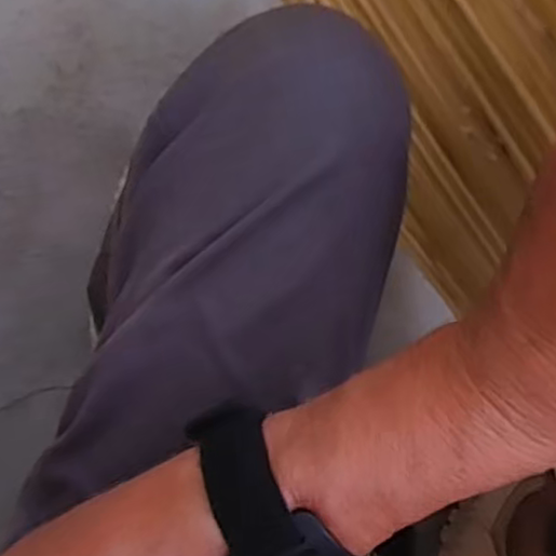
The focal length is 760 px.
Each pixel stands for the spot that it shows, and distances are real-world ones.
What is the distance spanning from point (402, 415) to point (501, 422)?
0.089 feet

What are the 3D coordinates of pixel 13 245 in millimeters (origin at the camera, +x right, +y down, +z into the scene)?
(-243, -27, 687)

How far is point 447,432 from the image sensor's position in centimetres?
21.5

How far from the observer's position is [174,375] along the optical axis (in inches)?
11.84

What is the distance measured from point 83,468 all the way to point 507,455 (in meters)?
0.183

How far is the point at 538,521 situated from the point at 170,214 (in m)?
0.463

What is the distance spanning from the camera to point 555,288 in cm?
20.6

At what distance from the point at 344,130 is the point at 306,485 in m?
0.137

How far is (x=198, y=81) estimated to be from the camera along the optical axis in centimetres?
32.6

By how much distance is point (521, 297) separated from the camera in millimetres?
216

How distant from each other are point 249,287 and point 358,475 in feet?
0.328

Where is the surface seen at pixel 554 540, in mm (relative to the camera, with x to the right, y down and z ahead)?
(219, 211, 602)

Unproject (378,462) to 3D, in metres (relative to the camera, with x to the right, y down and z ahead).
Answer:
(0.029, 0.054, 0.217)

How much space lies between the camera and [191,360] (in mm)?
300

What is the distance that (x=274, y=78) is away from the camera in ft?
0.974

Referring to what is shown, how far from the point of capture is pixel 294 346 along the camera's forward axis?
30.6 cm

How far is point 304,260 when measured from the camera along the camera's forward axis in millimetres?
298

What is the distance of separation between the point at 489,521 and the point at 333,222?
18.62 inches
